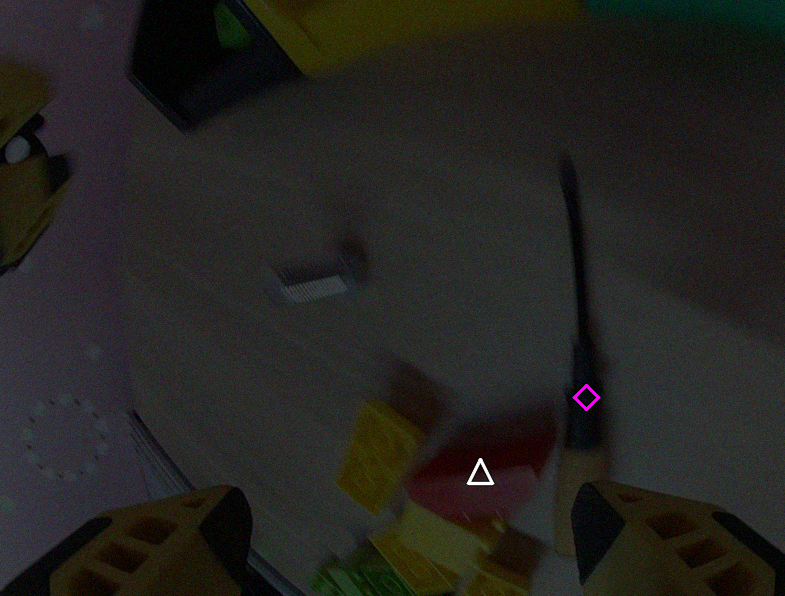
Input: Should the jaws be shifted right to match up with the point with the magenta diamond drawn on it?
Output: yes
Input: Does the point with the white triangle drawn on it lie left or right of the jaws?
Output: right
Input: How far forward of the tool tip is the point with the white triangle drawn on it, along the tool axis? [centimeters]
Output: 4.8
